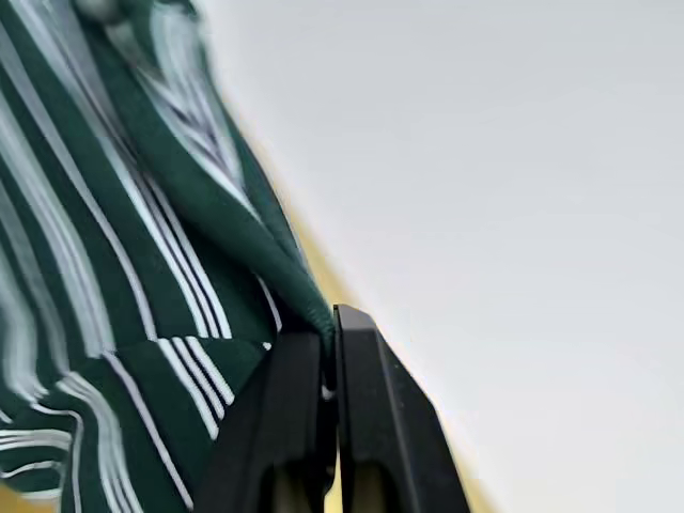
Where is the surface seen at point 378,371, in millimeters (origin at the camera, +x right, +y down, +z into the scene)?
(8, 20, 67)

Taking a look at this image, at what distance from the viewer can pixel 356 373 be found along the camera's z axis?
66mm

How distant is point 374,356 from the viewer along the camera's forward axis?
0.070 meters

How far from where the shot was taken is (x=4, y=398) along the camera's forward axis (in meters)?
0.152

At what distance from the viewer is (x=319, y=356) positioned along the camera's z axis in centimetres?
7.1

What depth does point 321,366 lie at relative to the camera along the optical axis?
0.233ft

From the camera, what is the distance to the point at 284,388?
6.3 cm

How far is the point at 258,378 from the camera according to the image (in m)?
0.065

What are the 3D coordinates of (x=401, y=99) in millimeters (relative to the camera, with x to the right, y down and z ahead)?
(69, -204, 380)

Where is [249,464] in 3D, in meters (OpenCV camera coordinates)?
(-0.015, 0.032, 0.054)

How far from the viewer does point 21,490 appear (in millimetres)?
149

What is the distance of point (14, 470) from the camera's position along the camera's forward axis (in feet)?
0.490
